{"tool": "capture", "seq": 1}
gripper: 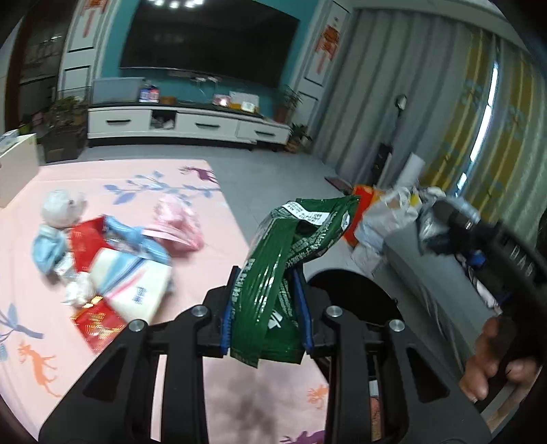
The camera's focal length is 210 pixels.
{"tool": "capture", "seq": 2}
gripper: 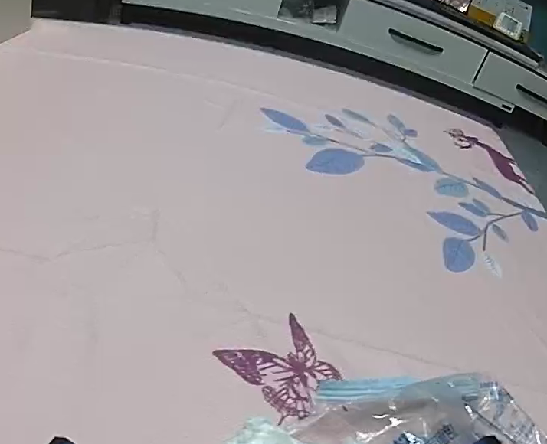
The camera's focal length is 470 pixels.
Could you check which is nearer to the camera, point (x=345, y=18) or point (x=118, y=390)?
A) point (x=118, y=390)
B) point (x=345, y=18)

A

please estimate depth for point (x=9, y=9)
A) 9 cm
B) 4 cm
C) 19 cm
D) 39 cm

D

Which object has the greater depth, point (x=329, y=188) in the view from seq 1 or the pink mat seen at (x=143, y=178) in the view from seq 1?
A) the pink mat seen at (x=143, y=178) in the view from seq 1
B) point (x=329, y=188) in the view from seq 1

B

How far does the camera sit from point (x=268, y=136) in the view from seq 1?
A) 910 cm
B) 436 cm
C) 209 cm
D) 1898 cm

C

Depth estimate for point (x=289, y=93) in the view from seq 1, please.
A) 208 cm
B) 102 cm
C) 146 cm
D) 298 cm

A

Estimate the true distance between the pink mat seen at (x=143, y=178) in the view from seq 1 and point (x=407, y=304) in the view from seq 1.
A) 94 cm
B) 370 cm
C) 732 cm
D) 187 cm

A

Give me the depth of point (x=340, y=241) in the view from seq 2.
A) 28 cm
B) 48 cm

A

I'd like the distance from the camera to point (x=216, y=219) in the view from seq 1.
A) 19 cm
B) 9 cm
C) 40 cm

C

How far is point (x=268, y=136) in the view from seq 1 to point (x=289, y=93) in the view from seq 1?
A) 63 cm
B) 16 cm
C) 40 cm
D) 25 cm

A

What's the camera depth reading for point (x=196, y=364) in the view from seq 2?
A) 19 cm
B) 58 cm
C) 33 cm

A

